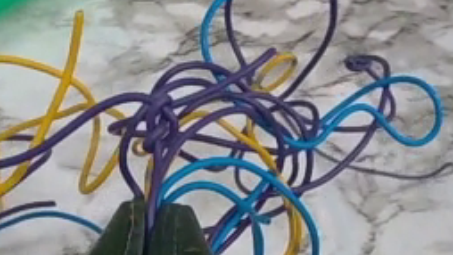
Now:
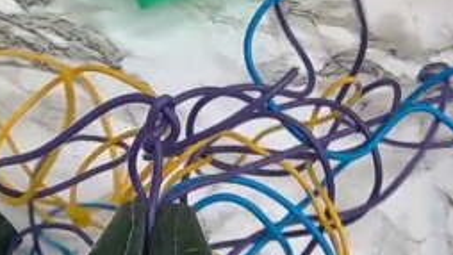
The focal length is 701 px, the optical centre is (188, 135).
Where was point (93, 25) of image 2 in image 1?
out of view
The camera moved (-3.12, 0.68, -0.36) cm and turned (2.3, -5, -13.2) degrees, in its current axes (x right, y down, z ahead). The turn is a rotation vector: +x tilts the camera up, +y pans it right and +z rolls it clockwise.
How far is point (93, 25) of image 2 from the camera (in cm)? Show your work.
Same point in image 1: out of view, so can't triangulate
Estimated depth: about 28.3 cm
